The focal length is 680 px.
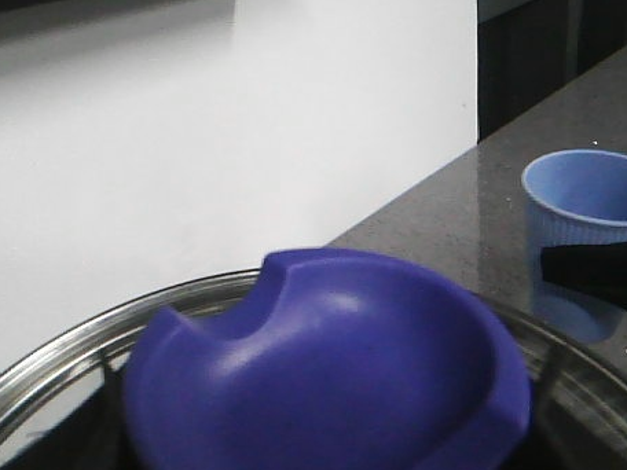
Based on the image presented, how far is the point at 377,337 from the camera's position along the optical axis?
0.107 metres

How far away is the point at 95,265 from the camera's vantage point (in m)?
0.514

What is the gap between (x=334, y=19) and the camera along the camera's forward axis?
0.651m

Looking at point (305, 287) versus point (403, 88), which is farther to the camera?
point (403, 88)

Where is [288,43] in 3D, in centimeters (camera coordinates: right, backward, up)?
(-2.3, -61.0, 17.4)

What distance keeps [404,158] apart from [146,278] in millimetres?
372

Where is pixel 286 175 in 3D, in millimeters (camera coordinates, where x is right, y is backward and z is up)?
(-26, -652, 58)

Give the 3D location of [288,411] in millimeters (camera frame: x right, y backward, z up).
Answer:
(-4, -97, -25)

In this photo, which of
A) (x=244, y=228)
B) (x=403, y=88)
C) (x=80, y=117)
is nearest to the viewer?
(x=80, y=117)

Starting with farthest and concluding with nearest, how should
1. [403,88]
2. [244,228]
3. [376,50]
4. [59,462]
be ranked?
[403,88] > [376,50] > [244,228] > [59,462]

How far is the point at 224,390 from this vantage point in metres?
0.099

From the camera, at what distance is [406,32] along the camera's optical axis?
74.3 cm

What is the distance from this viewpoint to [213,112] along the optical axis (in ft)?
1.854

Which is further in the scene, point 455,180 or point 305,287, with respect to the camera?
point 455,180

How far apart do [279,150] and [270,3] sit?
0.132 meters

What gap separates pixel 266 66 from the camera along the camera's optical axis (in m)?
0.597

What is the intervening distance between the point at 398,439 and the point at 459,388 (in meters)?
0.011

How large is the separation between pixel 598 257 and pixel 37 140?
0.360 m

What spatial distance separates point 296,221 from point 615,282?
357 mm

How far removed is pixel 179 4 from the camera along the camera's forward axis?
0.516m

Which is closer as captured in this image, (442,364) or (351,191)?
(442,364)

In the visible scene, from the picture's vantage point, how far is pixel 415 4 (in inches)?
29.37

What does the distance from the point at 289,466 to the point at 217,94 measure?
0.502 m
